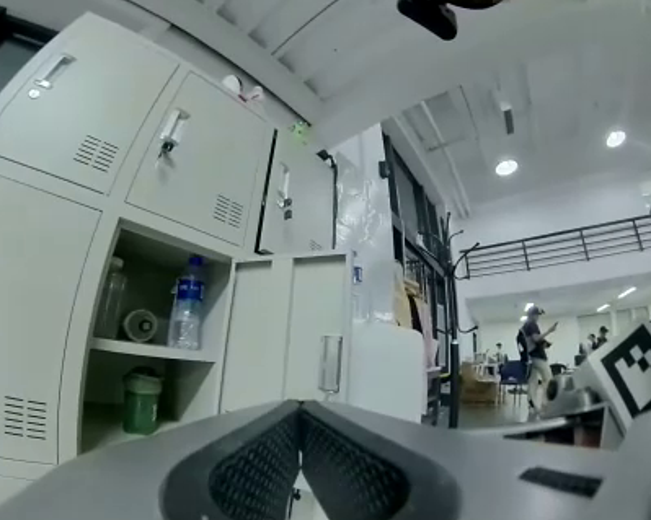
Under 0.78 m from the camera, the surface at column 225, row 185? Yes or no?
yes
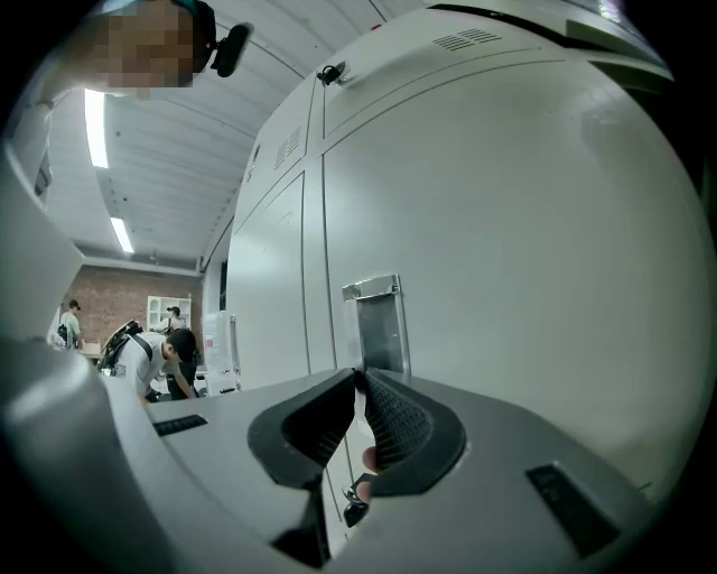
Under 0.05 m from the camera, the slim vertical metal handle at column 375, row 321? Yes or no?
no
